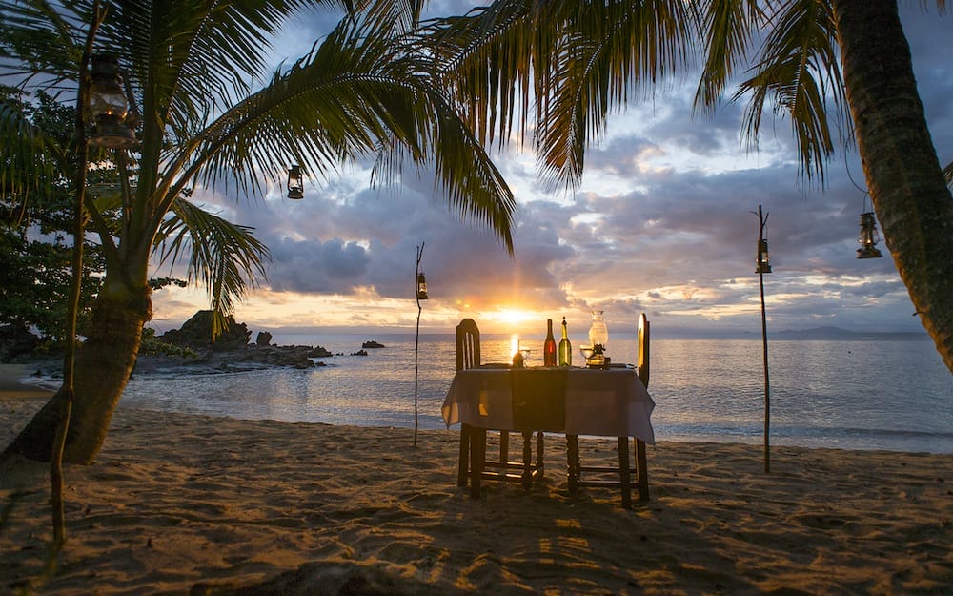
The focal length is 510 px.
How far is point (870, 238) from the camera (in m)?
3.778
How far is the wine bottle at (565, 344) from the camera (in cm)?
372.7
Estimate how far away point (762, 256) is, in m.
4.488
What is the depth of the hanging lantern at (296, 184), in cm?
479.7
